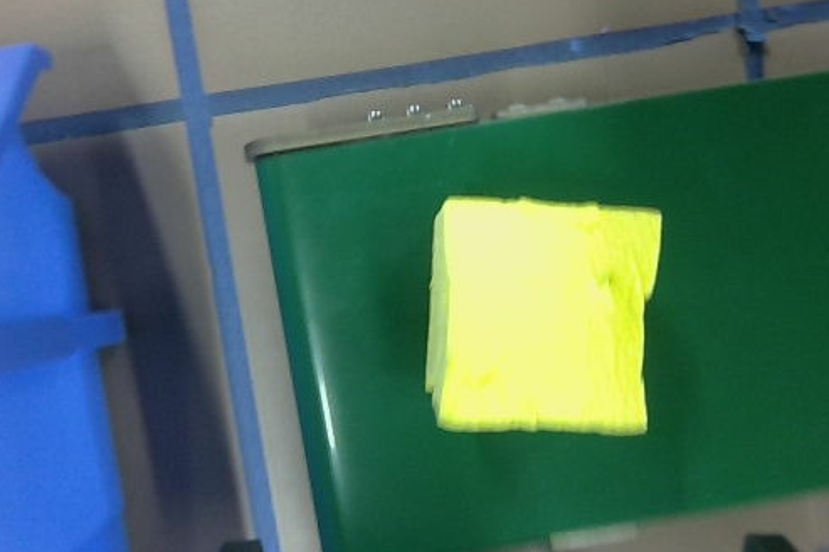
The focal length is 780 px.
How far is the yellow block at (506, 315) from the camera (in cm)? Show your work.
True size ≈ 6.9 cm
Edges: (431, 311), (642, 323)
Apparent size = √((642 - 431)² + (323 - 311)²) = 211 px
Distance = focal length × true size / apparent size = 780 × 6.9 / 211 = 25.5 cm
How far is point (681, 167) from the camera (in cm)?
26.9
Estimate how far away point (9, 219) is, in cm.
26.4
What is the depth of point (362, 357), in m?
0.267
